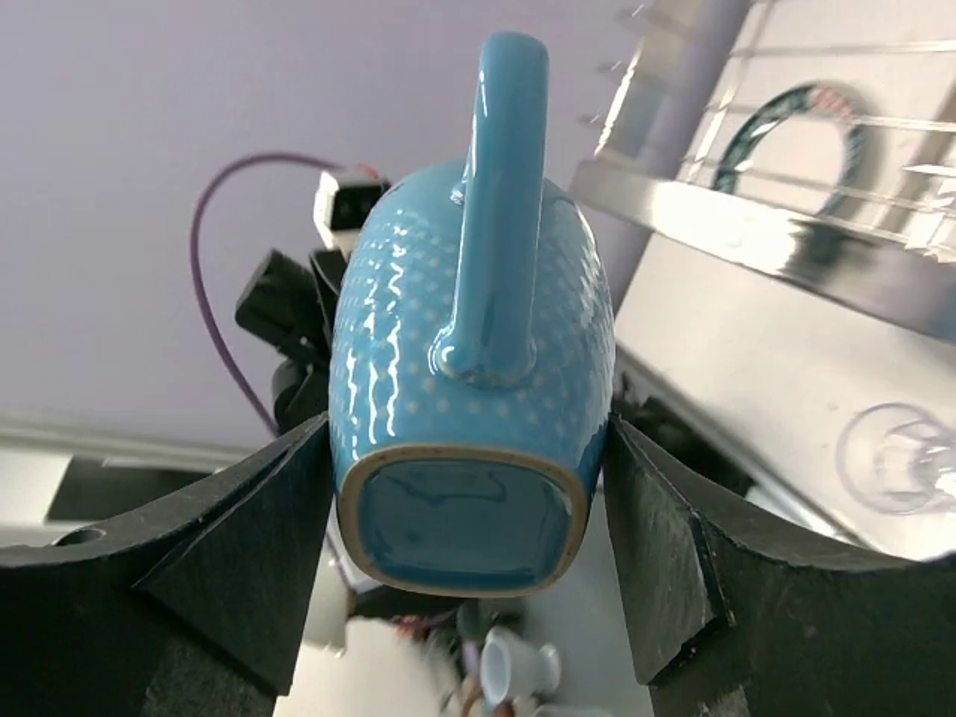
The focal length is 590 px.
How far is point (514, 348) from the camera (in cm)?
11.0
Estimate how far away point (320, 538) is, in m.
0.128
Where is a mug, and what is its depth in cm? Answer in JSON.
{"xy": [471, 375], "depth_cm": 10.9}
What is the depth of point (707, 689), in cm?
7.6
